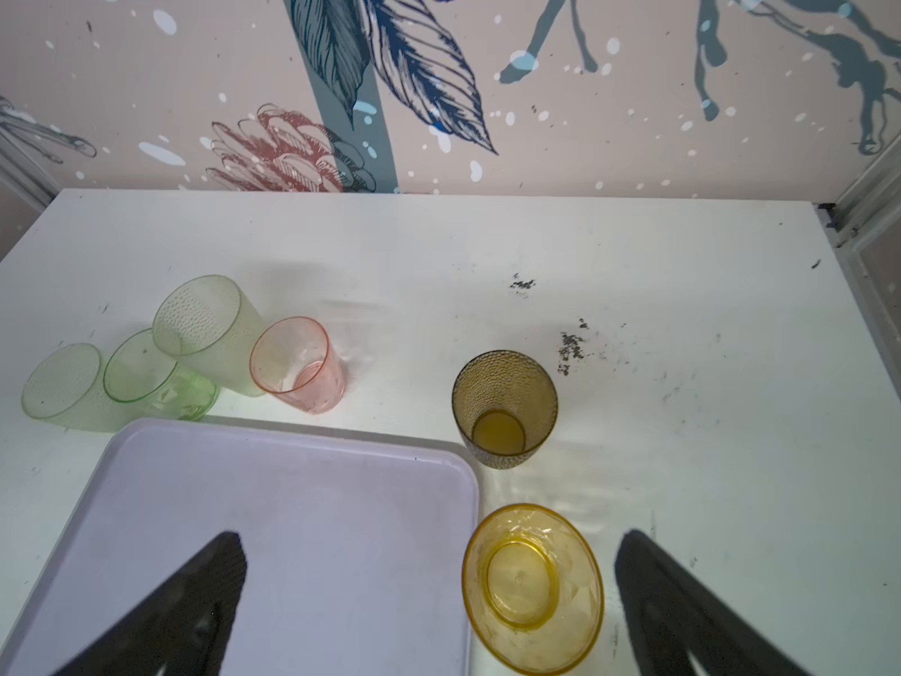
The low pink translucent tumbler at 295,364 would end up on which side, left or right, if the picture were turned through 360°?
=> left
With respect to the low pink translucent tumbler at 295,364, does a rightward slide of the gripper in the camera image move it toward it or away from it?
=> away from it
